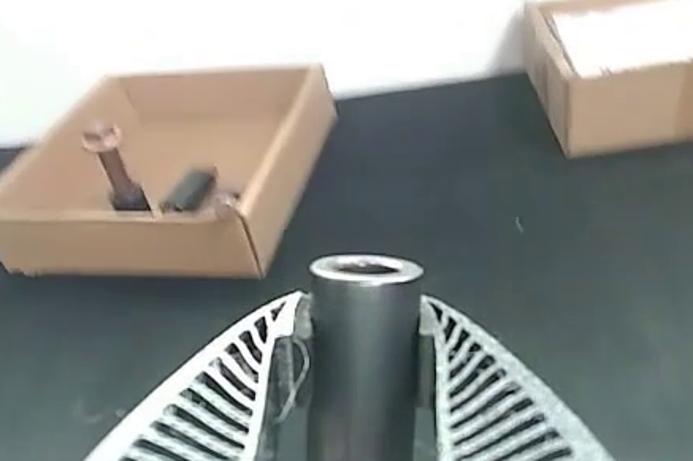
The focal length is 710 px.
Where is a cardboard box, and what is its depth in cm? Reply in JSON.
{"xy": [116, 246], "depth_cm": 36.2}
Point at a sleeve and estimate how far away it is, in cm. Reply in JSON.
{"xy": [363, 365], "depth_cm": 12.2}
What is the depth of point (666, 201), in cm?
36.4
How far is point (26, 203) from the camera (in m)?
0.400
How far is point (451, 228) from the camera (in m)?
0.369
